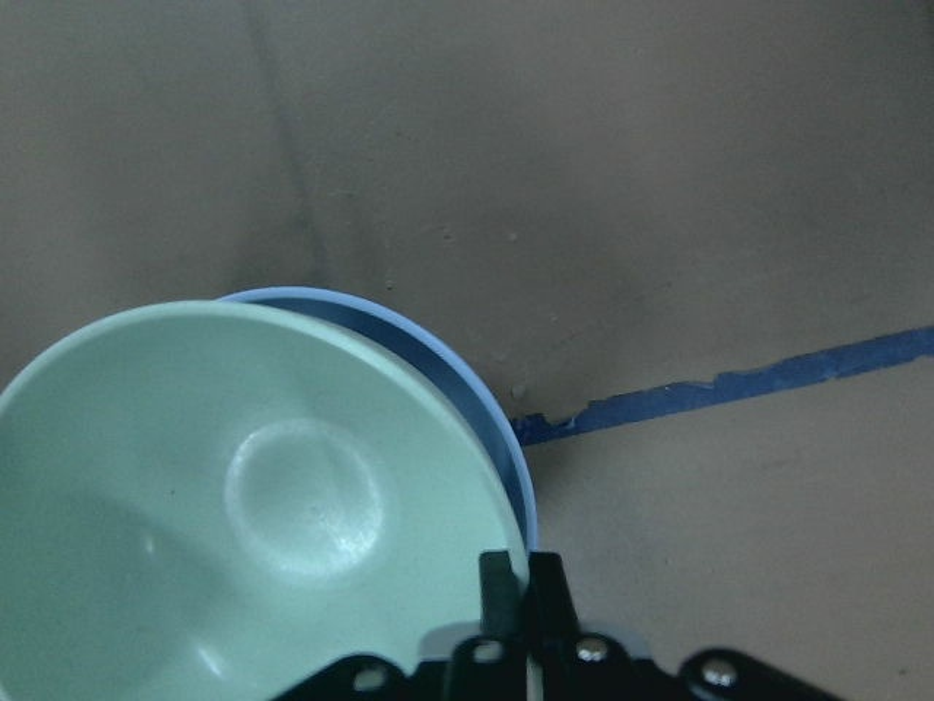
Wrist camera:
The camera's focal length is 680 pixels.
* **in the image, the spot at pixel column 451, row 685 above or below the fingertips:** below
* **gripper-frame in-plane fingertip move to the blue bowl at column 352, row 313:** left by 5.1 centimeters, then up by 6.4 centimeters
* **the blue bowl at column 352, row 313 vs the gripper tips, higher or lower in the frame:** higher
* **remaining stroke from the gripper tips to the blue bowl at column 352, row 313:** 6.6 centimeters
